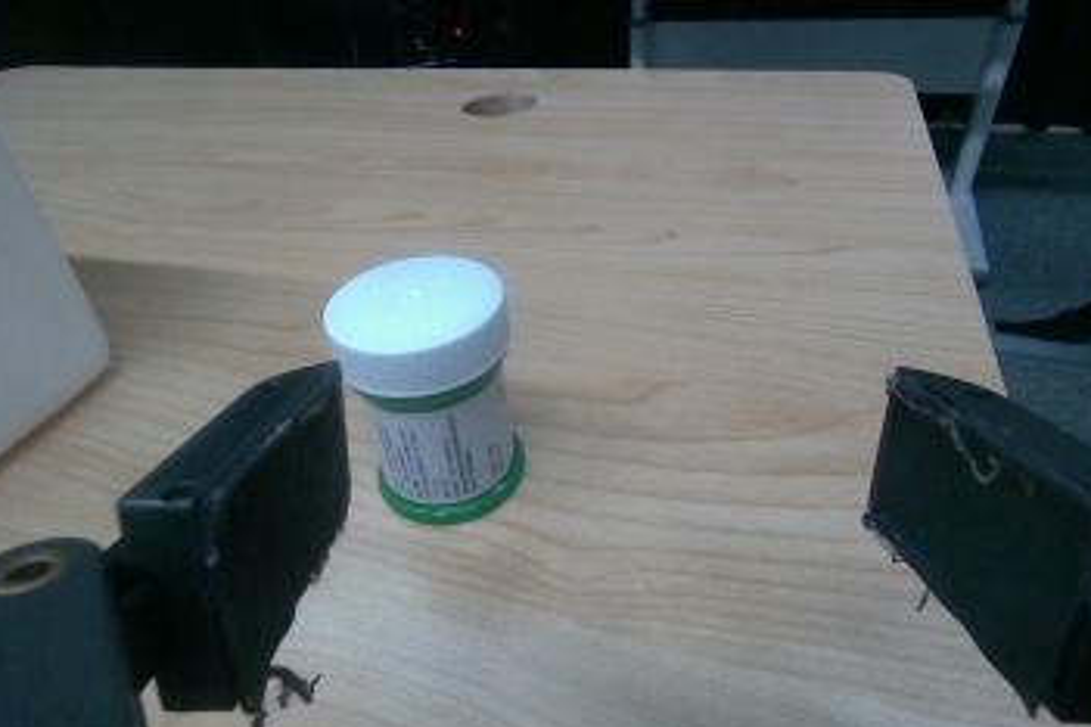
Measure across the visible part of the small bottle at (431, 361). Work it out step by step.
Actual span ≈ 6.5 cm
Opposite edges: (398, 262), (482, 513)
Span in pixels = √((482 − 398)² + (513 − 262)²) = 265 px
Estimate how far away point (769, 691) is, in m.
0.13
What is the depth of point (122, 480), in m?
0.19
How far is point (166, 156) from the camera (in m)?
0.41
